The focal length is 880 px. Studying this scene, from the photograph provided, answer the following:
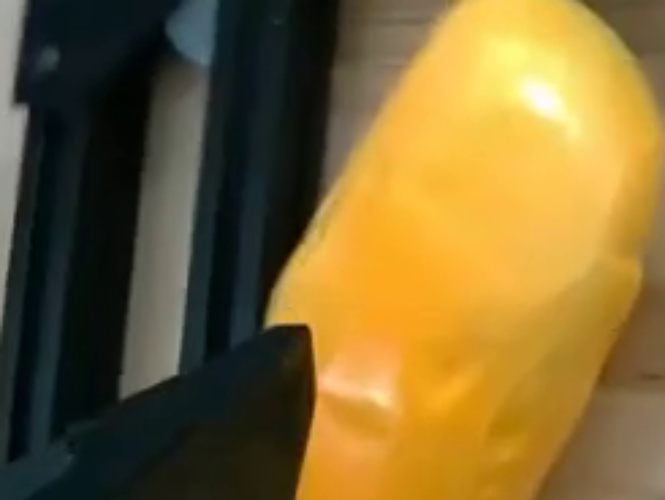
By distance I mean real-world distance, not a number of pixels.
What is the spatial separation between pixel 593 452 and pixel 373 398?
4.9 centimetres

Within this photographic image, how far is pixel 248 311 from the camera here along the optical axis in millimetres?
195

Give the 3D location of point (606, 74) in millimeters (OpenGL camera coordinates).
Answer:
(47, 30, -145)

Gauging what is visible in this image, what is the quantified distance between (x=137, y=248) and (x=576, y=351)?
124 millimetres

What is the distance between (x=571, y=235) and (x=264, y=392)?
0.220 feet

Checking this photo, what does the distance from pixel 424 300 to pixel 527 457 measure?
0.03 m

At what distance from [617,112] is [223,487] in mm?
91

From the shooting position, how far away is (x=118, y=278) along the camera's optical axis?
0.755ft

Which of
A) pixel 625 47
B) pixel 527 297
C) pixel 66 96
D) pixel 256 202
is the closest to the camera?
pixel 527 297

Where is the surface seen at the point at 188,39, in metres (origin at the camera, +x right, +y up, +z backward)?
(-0.031, 0.047, -0.208)

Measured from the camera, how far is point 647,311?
0.16m

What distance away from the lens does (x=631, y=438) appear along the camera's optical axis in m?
0.16

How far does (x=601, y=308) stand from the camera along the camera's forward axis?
0.14 m

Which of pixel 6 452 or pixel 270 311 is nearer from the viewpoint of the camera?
pixel 270 311

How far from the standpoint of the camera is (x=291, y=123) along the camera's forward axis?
0.643 feet

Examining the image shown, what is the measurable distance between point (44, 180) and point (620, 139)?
148mm

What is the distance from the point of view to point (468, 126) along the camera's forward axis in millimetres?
150

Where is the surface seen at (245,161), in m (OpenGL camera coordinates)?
(-0.018, 0.019, -0.199)

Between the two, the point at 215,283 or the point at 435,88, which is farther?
the point at 215,283

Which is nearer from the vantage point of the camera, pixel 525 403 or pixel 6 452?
pixel 525 403

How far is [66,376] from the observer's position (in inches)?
8.91

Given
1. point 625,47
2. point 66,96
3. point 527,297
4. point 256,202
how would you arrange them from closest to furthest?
point 527,297 → point 625,47 → point 256,202 → point 66,96

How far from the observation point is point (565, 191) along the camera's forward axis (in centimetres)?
14.1
